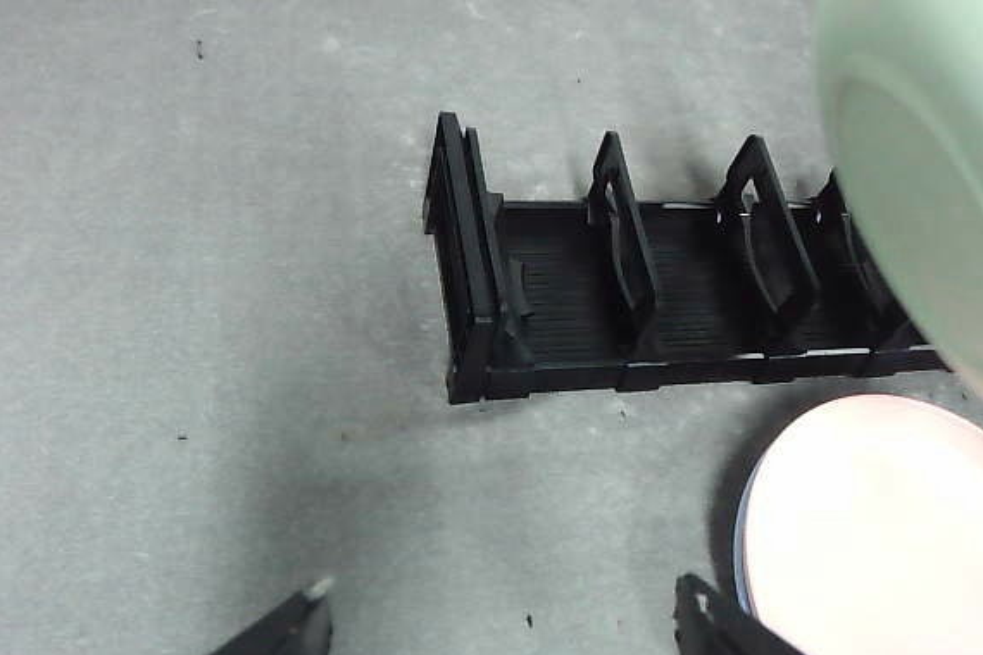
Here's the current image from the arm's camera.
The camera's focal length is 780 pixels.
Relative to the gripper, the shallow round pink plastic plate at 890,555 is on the right.
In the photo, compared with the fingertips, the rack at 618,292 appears higher.
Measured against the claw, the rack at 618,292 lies right.
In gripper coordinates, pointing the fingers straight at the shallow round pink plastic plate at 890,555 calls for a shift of 0.194 m to the right and 0.137 m down.
